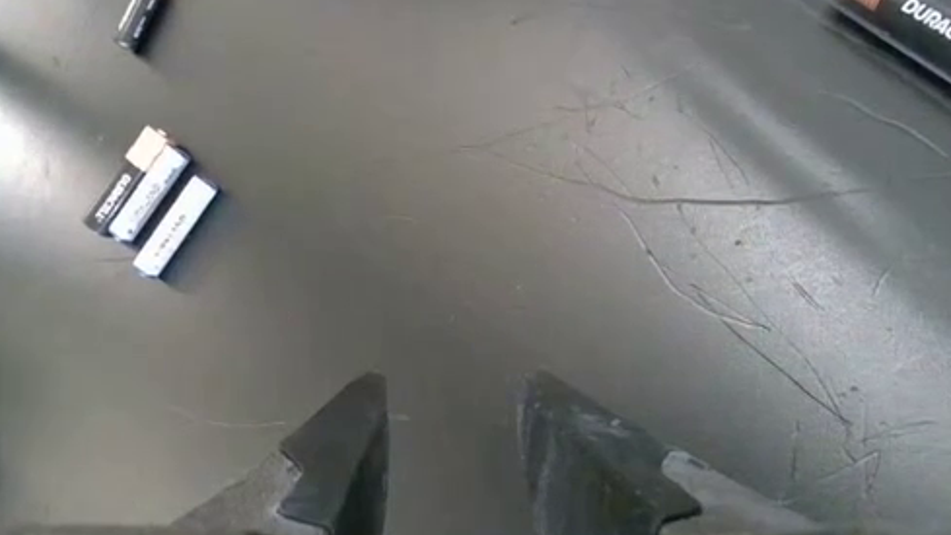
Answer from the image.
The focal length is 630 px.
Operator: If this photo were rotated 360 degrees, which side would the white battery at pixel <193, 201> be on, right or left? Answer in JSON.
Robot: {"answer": "left"}
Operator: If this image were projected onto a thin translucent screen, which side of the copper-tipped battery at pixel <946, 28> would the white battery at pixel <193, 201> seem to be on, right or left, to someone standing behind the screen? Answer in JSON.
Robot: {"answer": "right"}
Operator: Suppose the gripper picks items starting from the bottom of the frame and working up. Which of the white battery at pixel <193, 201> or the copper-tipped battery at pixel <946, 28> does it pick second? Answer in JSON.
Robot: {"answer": "the copper-tipped battery"}
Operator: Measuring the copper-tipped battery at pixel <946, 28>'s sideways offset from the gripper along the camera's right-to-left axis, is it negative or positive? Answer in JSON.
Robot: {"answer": "negative"}
